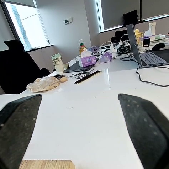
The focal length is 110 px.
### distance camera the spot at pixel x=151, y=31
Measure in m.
1.189 m.

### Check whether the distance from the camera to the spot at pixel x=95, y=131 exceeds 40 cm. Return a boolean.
False

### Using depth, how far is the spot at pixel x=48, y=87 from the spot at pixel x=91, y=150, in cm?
44.6 cm.

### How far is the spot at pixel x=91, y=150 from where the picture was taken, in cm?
21.8 cm.

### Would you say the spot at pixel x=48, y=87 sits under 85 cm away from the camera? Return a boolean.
True

